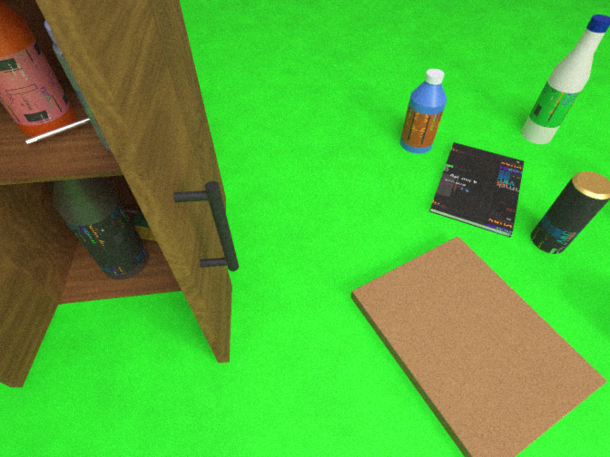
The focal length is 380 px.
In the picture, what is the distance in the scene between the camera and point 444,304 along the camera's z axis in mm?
525

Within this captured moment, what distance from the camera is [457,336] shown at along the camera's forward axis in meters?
0.495

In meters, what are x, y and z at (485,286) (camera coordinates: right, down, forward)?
(0.258, 0.082, 0.543)

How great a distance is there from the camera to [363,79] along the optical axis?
0.931 m

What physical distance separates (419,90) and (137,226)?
0.529 metres

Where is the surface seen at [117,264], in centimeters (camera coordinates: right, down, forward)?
(-26.2, 5.0, 54.0)

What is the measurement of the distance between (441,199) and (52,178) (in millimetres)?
564

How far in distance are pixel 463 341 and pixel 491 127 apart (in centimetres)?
51.8

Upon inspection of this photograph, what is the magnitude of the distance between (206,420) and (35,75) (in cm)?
41.0

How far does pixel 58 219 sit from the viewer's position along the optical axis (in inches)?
22.18

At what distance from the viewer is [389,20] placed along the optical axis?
113.9 cm

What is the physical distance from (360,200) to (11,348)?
53.3 cm

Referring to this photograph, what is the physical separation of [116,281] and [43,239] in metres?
0.109

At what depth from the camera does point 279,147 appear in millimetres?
769

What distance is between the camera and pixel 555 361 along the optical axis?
47.4cm

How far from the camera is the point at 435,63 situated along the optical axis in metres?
0.980

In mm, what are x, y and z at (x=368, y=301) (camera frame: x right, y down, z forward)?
(90, 101, 528)

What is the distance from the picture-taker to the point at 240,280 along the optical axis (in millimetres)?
574
